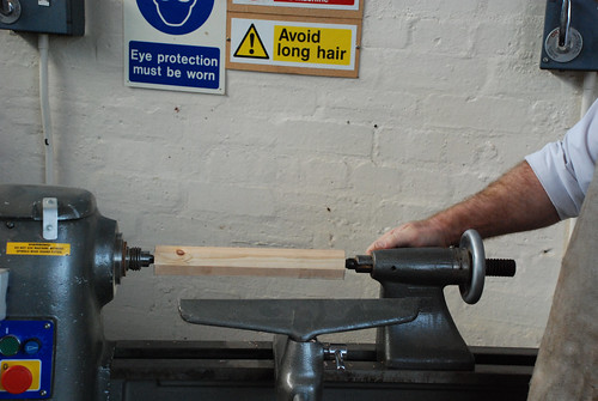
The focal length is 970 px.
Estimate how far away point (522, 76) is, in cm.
206.7
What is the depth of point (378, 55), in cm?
208.3
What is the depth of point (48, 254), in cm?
144.7
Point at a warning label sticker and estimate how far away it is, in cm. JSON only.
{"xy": [293, 44], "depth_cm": 208.5}
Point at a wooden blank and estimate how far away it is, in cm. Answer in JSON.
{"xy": [248, 262], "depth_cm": 155.0}
